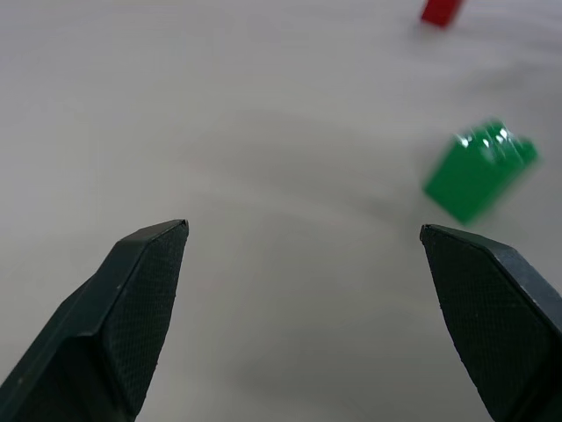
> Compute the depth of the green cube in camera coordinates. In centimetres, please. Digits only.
17.0
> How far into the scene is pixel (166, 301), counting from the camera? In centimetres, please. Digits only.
8.2
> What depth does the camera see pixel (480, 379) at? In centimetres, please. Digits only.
7.1
